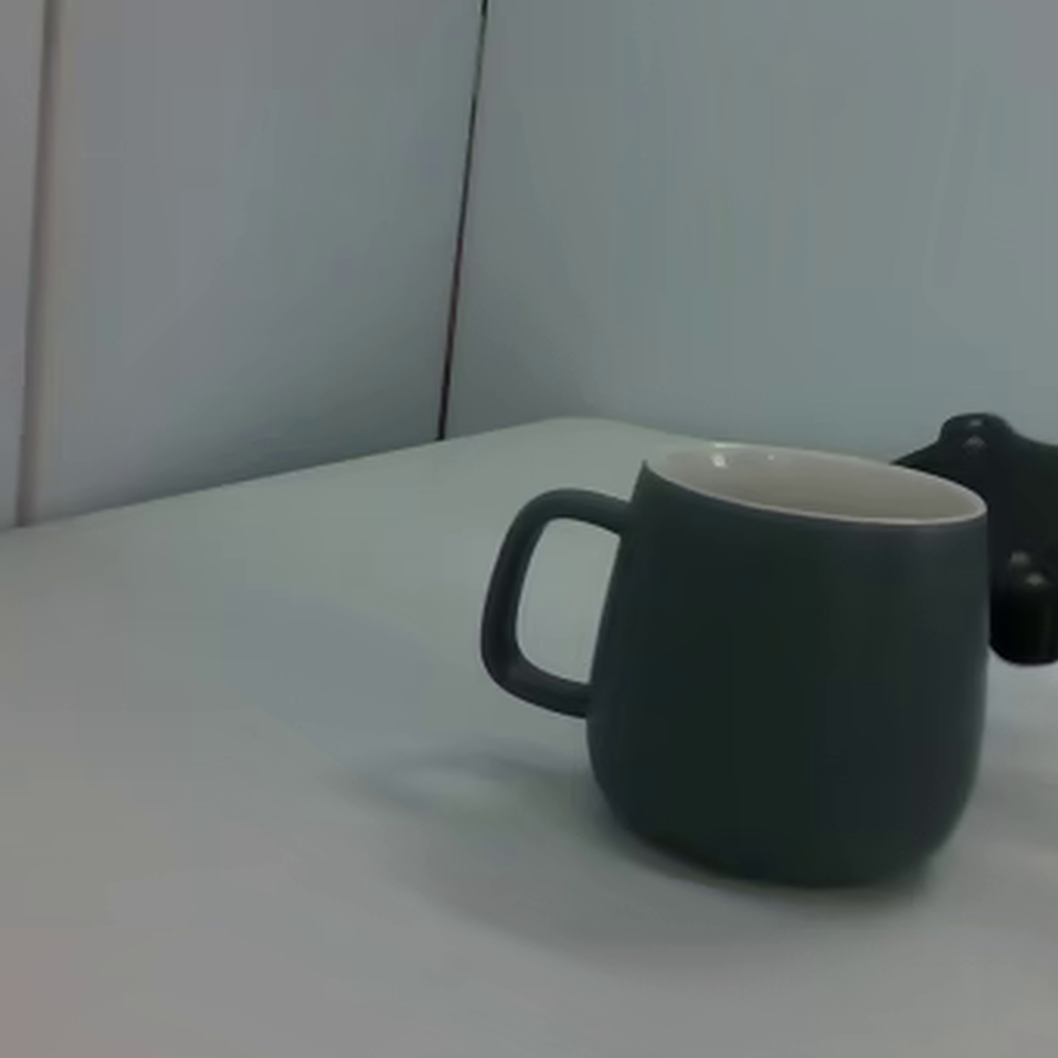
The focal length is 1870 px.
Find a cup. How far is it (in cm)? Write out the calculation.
Position in the image: (778, 704)
Opposite edges: (481, 636), (981, 686)
Span in the image = sqrt((981 - 481)**2 + (686 - 636)**2) = 502 px
Actual span ~ 12.4 cm
Depth = focal length * actual span / span in the image = 1870 * 12.4 / 502 = 46.2 cm
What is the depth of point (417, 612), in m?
0.625
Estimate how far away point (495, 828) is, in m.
0.451
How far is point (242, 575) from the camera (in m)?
0.650
